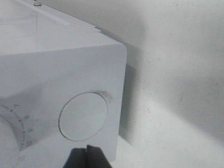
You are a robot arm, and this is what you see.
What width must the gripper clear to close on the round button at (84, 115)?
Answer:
1.4 in
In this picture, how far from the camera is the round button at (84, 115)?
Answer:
6.7 in
